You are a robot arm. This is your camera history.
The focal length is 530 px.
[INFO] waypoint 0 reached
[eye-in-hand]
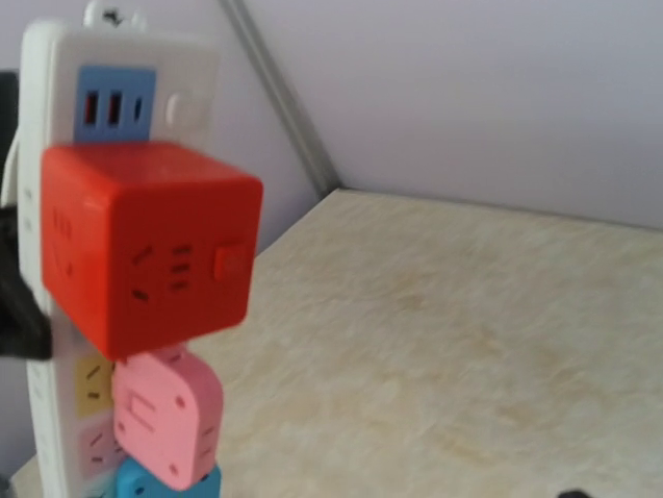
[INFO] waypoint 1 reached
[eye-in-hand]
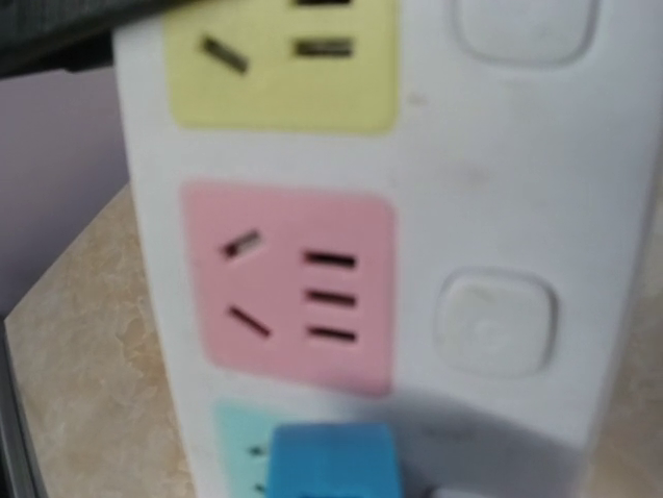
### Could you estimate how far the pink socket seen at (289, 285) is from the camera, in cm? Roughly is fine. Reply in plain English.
The pink socket seen at (289, 285) has a depth from the camera of 8cm.

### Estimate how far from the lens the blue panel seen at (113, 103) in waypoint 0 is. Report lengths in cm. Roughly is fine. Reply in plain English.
Relative to the camera, the blue panel seen at (113, 103) in waypoint 0 sits at a depth of 19cm.

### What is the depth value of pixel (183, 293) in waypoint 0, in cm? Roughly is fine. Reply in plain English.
The distance from the camera to pixel (183, 293) in waypoint 0 is 16cm.

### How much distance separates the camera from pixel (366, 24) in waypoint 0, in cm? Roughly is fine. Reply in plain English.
The distance between the lens and pixel (366, 24) in waypoint 0 is 65cm.

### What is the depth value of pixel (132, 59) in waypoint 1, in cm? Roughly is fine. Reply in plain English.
Pixel (132, 59) in waypoint 1 sits 7cm from the camera.

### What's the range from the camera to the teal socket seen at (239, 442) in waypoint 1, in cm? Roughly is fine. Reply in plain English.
The distance from the camera to the teal socket seen at (239, 442) in waypoint 1 is 10cm.

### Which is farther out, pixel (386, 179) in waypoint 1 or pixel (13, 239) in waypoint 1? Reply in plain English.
Comparing pixel (13, 239) in waypoint 1 and pixel (386, 179) in waypoint 1, the more distant object is pixel (13, 239) in waypoint 1.

